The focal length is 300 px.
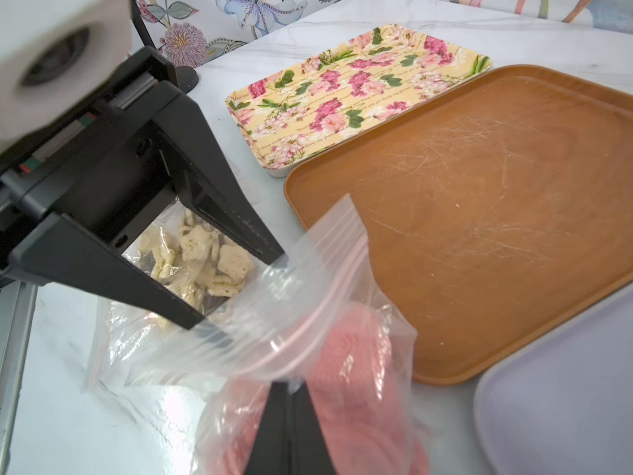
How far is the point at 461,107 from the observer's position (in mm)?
341

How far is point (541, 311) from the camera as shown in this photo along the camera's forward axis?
0.660 ft

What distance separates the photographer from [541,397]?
0.174m

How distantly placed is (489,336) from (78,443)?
0.277 meters

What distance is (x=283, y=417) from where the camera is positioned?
0.251 feet

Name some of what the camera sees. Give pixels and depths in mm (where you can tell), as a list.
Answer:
- plain lilac rectangular tray (613, 388): 173 mm
- pink zip strip (333, 294)
- scratched brown rectangular tray (518, 201): 254 mm

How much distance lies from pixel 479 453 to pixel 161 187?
20.4 cm

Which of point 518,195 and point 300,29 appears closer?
point 518,195

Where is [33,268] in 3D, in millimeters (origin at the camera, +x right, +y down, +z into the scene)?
(-85, 9, 83)

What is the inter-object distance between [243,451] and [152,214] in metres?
0.106

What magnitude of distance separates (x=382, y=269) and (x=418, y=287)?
0.091 ft

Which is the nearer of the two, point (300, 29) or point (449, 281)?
point (449, 281)

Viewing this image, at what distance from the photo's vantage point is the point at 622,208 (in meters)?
0.236

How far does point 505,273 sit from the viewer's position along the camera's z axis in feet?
0.722

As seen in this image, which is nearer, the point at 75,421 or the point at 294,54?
the point at 75,421

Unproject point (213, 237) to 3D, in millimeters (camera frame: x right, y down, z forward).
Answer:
(-86, -1, 239)

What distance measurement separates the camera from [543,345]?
0.185 metres

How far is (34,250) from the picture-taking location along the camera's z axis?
8.2 cm
